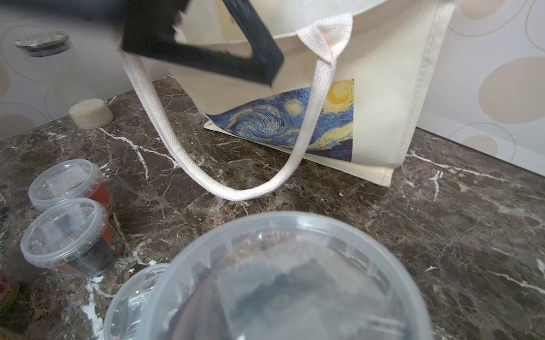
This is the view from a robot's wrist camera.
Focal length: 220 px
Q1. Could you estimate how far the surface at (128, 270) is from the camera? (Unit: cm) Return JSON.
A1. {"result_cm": 27.7}

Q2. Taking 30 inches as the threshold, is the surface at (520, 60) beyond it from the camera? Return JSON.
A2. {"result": false}

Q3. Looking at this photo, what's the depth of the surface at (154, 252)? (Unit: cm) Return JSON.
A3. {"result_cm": 28.8}

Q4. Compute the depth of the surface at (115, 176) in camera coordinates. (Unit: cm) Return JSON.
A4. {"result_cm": 37.6}

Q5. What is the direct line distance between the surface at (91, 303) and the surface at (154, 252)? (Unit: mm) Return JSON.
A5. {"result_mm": 70}

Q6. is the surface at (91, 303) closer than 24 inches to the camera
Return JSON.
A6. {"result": true}

